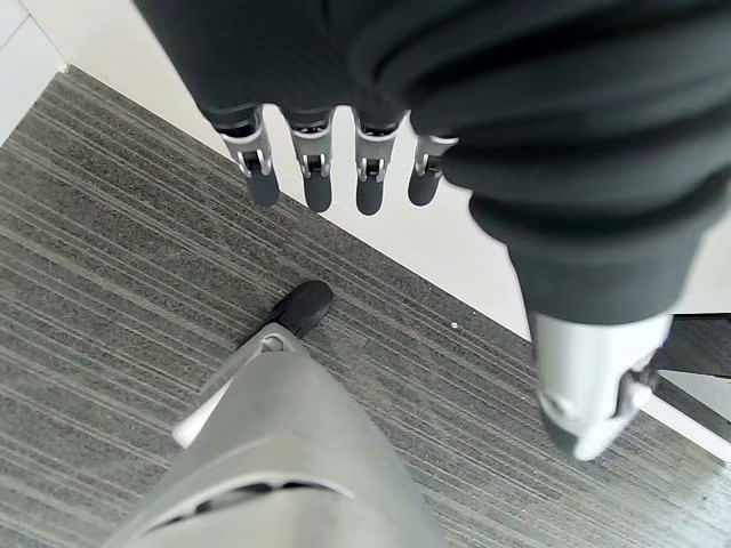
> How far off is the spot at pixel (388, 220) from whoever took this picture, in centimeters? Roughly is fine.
About 54 cm from the camera.
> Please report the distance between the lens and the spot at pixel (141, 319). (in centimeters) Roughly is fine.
Its depth is about 53 cm.
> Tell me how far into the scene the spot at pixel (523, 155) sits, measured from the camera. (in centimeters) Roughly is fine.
The depth is 6 cm.
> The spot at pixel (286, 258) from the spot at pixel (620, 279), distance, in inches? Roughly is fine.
The distance is about 21 in.
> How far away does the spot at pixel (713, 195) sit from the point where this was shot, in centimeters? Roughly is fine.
6 cm, roughly.
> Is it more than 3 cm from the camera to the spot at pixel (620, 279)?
Yes.
